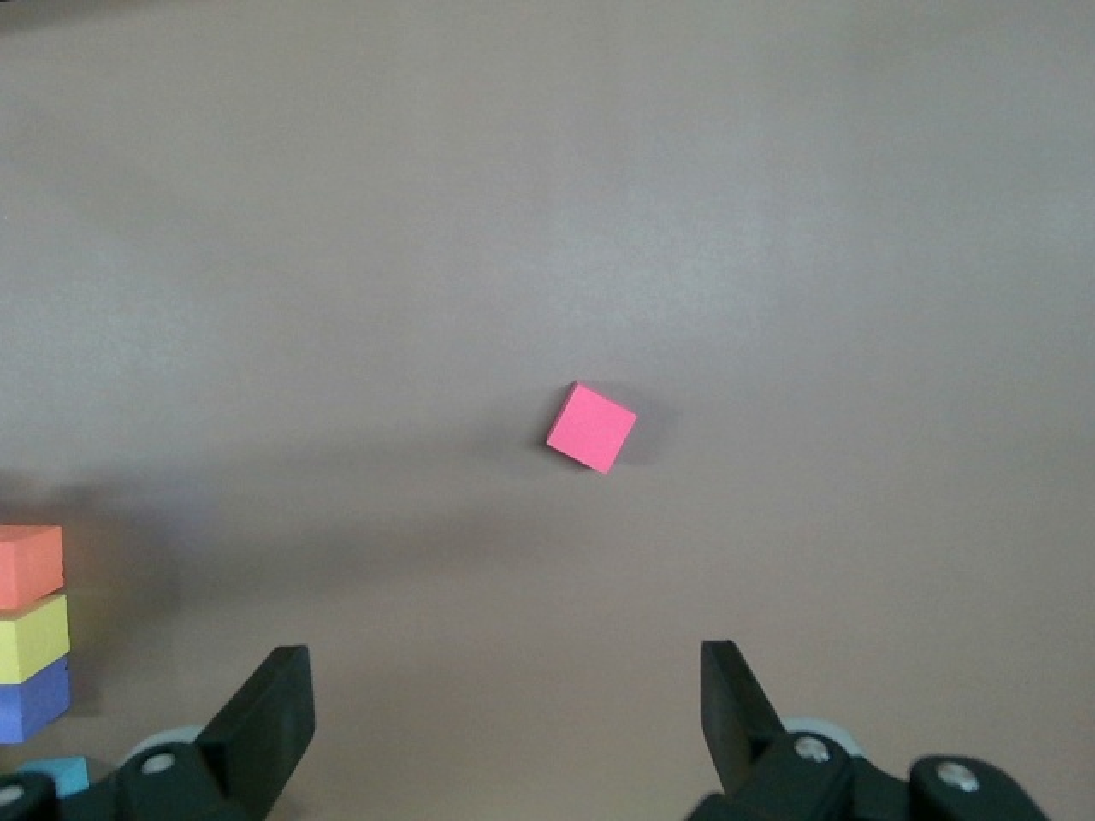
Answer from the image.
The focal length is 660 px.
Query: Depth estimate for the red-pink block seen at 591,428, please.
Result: 58.3 cm
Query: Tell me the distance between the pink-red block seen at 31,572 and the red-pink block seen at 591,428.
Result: 53.6 cm
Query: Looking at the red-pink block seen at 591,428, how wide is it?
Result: 6.2 cm
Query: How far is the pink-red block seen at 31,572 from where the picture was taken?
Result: 61.0 cm
